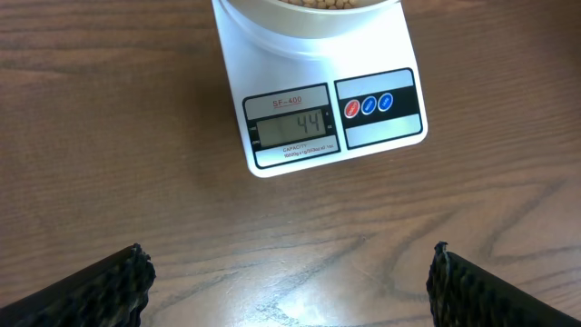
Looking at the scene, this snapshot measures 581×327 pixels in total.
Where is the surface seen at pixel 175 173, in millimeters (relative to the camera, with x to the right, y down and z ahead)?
(-92, 7, 231)

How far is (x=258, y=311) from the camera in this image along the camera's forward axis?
229 millimetres

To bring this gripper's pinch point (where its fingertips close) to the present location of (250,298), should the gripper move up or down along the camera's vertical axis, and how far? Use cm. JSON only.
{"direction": "down", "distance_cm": 7.1}

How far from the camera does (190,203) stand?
0.756ft

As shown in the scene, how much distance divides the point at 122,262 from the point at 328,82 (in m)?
0.189

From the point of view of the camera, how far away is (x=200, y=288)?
0.226 m

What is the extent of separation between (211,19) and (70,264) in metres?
0.220

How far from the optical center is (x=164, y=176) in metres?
0.230

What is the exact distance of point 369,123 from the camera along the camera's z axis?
23.5cm

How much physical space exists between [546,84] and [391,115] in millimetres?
171

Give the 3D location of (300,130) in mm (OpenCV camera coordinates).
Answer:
(5, -26, 227)

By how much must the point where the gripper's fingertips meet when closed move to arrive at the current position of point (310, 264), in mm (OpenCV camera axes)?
(15, 48, 142)

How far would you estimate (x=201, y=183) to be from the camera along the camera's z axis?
23.3 centimetres

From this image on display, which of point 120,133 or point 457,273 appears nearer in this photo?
point 457,273

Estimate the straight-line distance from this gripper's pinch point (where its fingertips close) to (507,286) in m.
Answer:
0.058

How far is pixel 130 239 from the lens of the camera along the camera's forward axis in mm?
223

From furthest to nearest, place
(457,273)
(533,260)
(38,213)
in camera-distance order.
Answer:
(533,260) > (38,213) > (457,273)

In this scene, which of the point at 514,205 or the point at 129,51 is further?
the point at 514,205

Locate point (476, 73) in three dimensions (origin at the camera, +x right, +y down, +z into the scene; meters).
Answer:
(0.169, -0.084, 0.270)

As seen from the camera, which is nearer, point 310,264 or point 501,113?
point 310,264

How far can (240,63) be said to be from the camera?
22.0cm

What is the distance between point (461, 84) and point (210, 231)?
0.254 meters

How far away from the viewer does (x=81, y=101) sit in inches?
8.96

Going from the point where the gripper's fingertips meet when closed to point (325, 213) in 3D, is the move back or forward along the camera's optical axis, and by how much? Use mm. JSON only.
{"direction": "forward", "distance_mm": 147}

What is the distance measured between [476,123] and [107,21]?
0.326 metres

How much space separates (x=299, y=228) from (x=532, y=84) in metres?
0.258

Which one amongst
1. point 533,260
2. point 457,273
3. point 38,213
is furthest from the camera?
point 533,260
